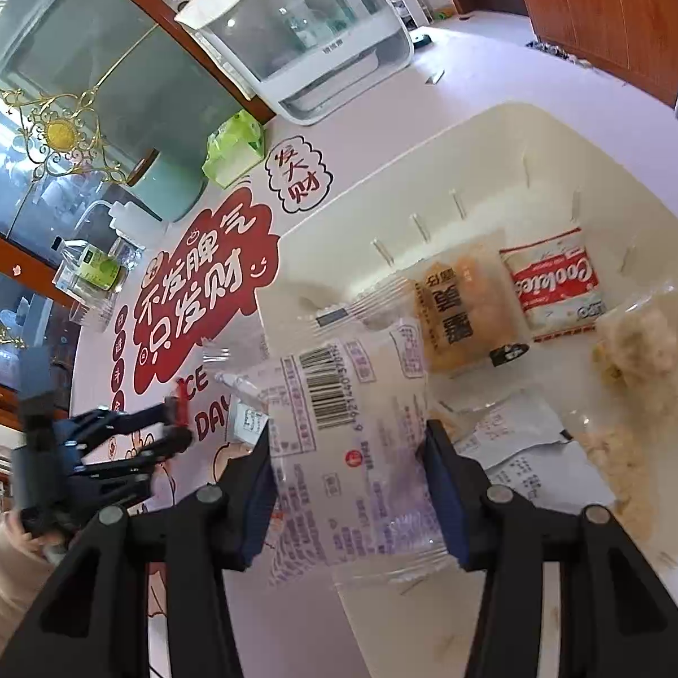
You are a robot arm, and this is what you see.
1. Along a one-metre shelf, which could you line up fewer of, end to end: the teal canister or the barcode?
the teal canister
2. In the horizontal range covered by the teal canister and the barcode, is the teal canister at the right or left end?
left
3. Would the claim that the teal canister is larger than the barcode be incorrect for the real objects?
no
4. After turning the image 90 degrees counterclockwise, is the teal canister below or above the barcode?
below
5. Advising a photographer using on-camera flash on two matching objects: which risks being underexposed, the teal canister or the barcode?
the teal canister
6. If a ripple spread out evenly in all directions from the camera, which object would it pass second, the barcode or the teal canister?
the teal canister
